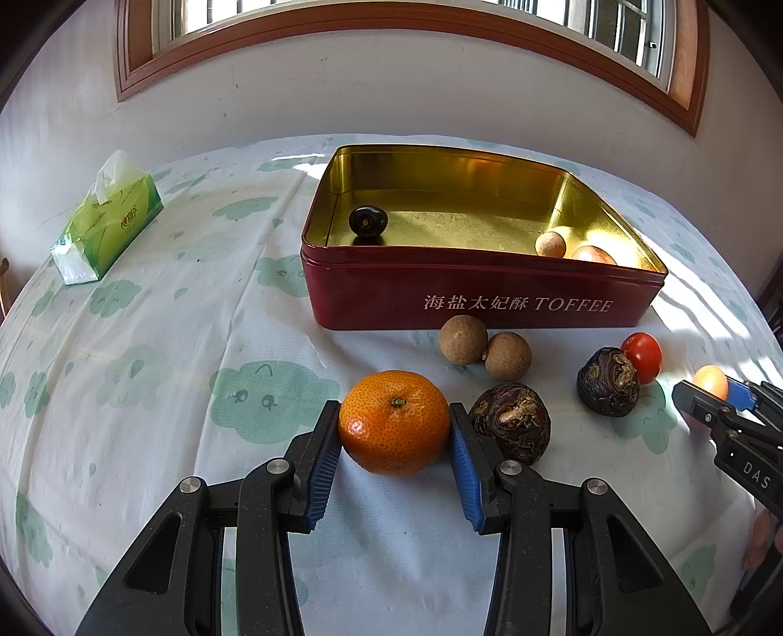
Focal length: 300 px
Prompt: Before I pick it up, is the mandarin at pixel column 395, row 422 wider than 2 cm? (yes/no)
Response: Yes

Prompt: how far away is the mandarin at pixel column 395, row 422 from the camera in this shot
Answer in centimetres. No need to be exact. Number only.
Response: 9

